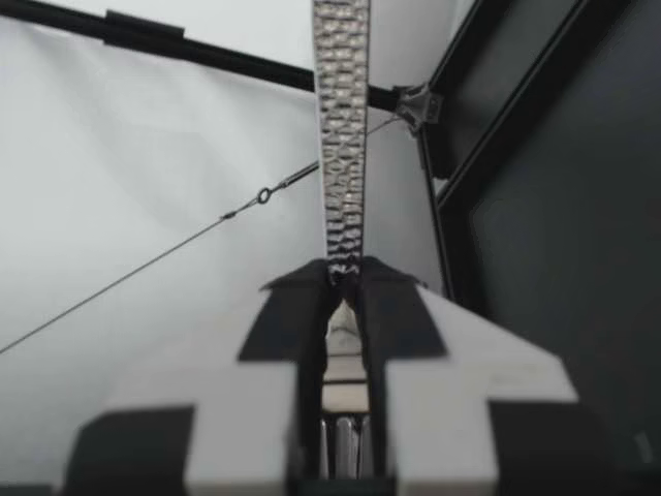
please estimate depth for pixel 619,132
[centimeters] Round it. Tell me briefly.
Pixel 619,132 has a depth from the camera of 47 cm.
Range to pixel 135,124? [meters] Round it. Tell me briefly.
From where the picture was taken, pixel 135,124 is about 0.69 m away.
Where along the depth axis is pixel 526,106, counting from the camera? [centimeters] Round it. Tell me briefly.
Pixel 526,106 has a depth from the camera of 59 cm.
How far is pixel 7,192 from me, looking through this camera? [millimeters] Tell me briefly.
The camera sees pixel 7,192 at a depth of 603 mm.
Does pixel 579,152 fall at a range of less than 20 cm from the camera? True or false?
false
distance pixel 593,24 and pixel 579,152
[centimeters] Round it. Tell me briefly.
The Euclidean distance from pixel 593,24 to pixel 579,152 measures 10 cm.
